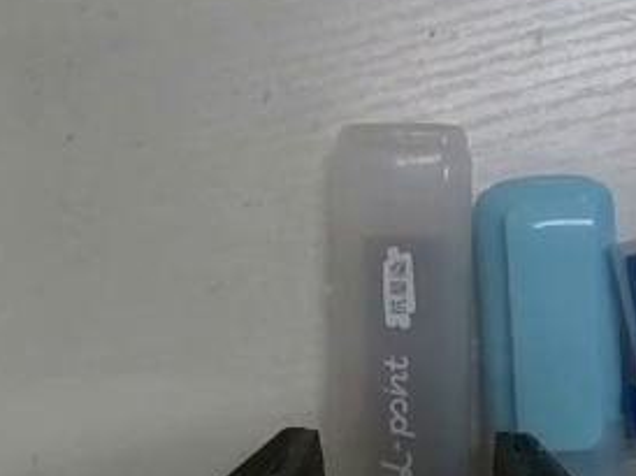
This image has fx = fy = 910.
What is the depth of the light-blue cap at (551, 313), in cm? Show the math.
Actual span ≈ 2.2 cm
Endpoints: (480, 318), (619, 310)
Apparent span = √((619 − 480)² + (318 − 310)²) = 139 px
Depth = focal length × actual span / apparent span = 910 × 2.2 / 139 = 14.4 cm
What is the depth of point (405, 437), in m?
0.149
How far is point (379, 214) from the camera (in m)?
0.150
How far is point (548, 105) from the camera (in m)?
0.158
